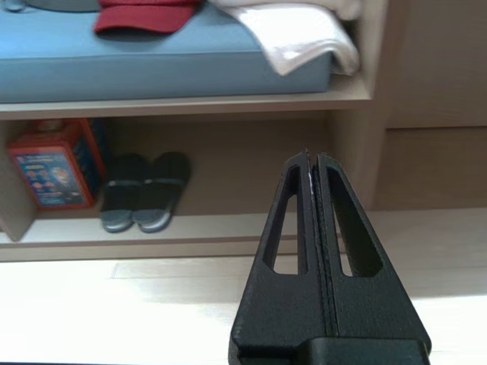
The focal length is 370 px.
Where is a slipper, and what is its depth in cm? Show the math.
Position in the image: (169, 174)
Edges: (143, 183), (179, 200)
Size in the image = sqrt((179 - 143)^2 + (200 - 183)^2) = 40 px
Real size ≈ 10.4 cm
Depth = focal length * real size / size in the image = 370 * 10.4 / 40 = 96.2 cm
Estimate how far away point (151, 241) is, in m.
0.87
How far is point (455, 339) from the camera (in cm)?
75.4
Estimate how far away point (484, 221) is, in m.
0.98
